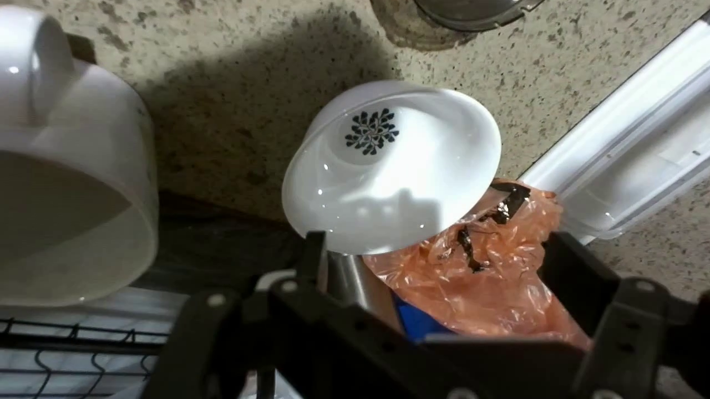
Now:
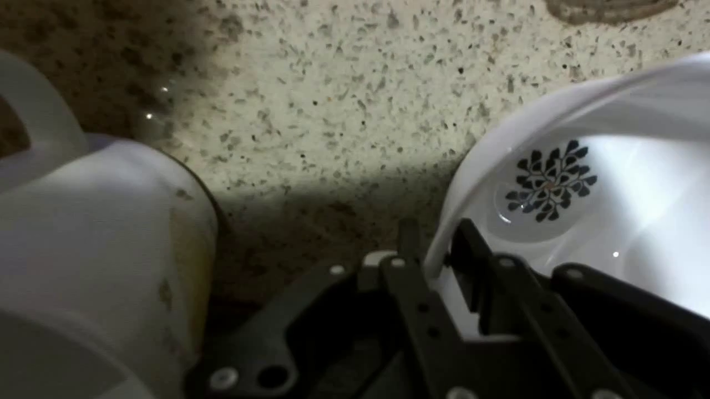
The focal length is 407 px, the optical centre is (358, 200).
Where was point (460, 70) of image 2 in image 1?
[333, 59]
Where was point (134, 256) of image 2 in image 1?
[132, 152]
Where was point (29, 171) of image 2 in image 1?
[57, 91]
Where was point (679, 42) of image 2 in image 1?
[453, 67]
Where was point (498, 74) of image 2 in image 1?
[355, 66]
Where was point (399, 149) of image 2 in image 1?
[288, 101]
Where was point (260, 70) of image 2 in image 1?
[203, 35]
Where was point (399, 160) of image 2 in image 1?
[287, 108]
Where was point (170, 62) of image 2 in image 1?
[136, 17]
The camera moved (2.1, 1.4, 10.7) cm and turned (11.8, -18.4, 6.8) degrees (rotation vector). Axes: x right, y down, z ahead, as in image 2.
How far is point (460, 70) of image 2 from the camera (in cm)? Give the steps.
Same point in image 1: (333, 59)
Lens distortion: small
Corrected for the turn = (333, 59) rotated by (-11.8, 18.4, -6.8) degrees = (453, 142)
Parallax in y = 142 − 70 = 72 px
Pixels from centre = 142 − 200 = -58 px
Depth = (focal length × move down − pixels from centre × move ahead) / parallax = (407 × 1.4 − (-58) × 10.7) / 72 = (569.8 − (-620.6)) / 72 = 1190.4 / 72 = 16.5 cm
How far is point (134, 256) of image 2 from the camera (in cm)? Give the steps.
Same point in image 1: (132, 152)
Lens distortion: small
Corrected for the turn = (132, 152) rotated by (-11.8, 18.4, -6.8) degrees = (282, 254)
Parallax in x = 282 − 134 = 148 px
Pixels from centre = 282 − 358 = -76 px
Depth = (focal length × move right − pixels from centre × move ahead) / parallax = (407 × 2.1 − (-76) × 10.7) / 148 = (854.7 − (-813.2)) / 148 = 1667.9 / 148 = 11.3 cm
